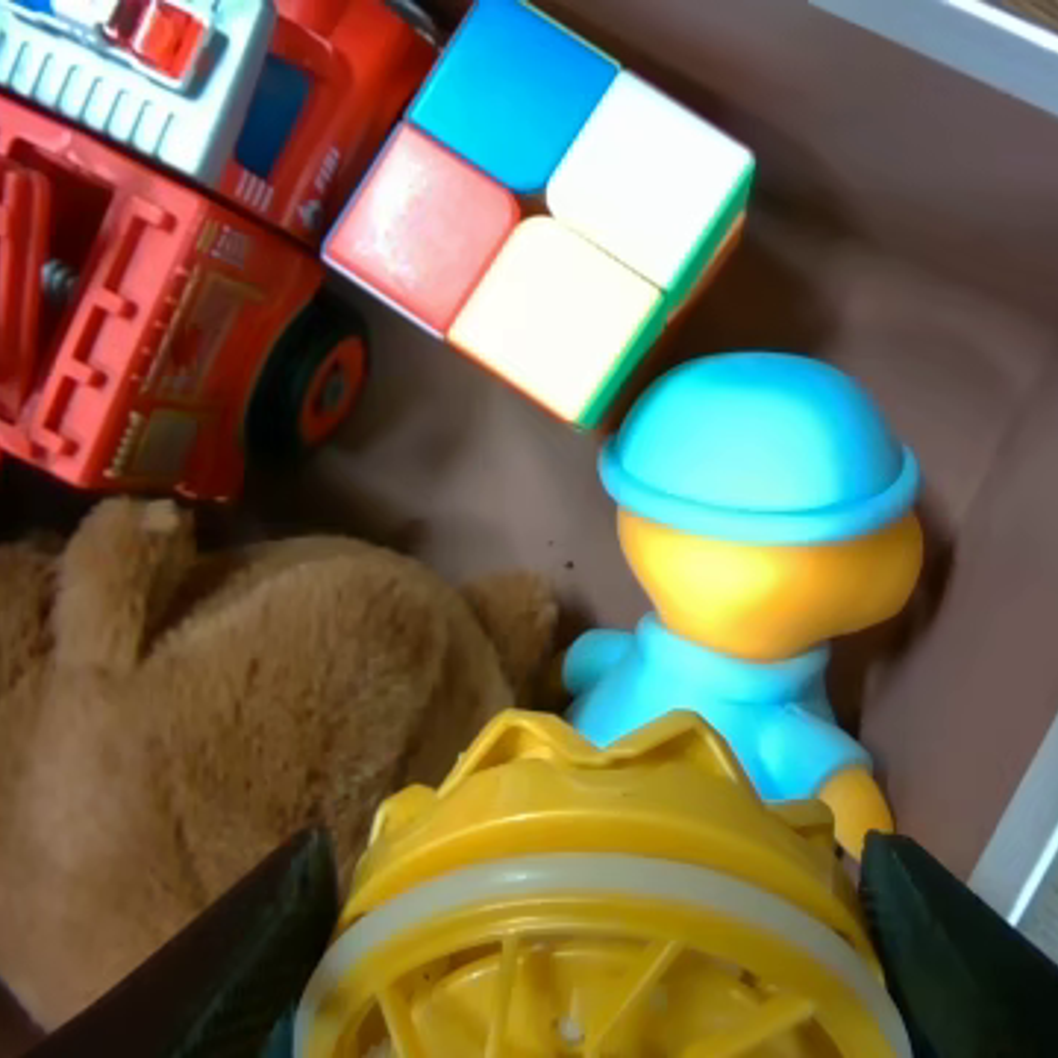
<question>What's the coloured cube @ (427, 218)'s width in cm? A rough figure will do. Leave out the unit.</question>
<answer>2</answer>
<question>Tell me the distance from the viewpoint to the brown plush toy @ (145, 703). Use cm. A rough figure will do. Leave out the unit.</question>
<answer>13</answer>
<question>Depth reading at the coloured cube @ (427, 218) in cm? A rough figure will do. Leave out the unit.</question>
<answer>15</answer>
